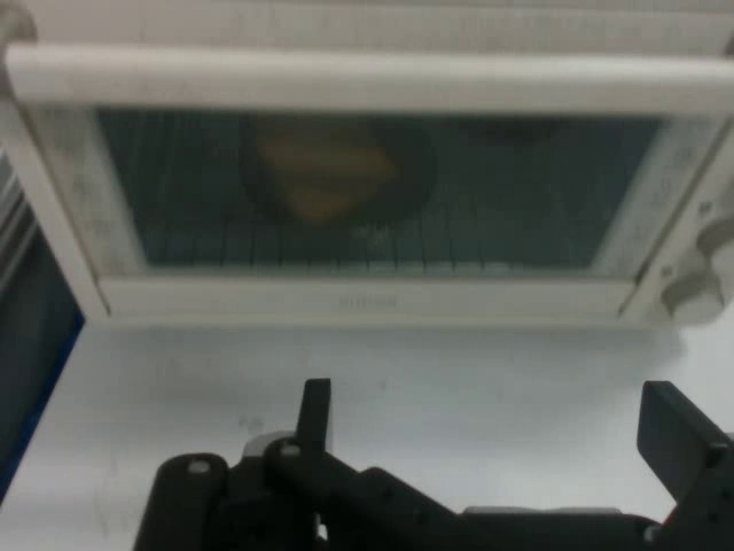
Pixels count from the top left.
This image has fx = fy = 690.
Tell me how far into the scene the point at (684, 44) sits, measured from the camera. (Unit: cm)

35.2 cm.

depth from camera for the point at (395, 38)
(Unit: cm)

34.4 cm.

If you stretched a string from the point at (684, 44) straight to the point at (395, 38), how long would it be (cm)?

14.6 cm.

